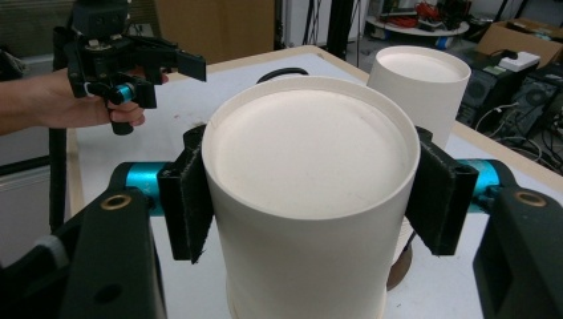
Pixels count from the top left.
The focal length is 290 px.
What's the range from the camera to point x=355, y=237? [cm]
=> 6.9 centimeters.
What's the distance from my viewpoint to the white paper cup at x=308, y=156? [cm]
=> 8.2 centimeters.
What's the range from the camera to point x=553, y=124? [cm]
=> 158.6 centimeters.
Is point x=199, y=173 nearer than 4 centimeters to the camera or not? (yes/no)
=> No.
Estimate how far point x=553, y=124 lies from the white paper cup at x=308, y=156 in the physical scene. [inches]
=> 83.8 inches.
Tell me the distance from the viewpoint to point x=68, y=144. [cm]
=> 41.6 centimeters.
